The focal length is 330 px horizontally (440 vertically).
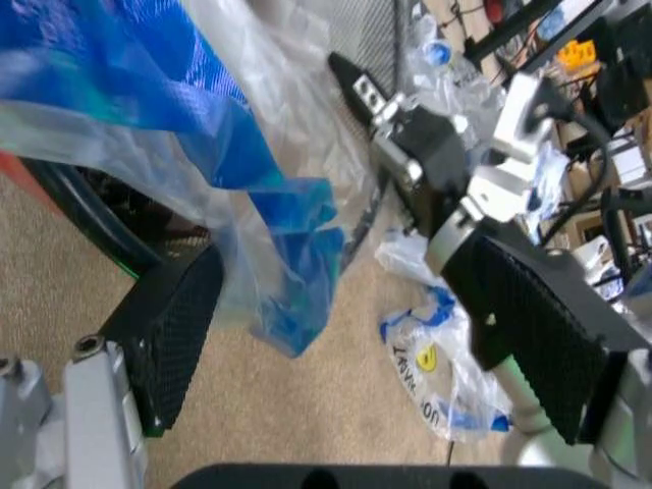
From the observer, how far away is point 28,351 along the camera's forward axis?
0.338m

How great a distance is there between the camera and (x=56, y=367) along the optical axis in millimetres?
351

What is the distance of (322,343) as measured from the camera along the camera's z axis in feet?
2.041
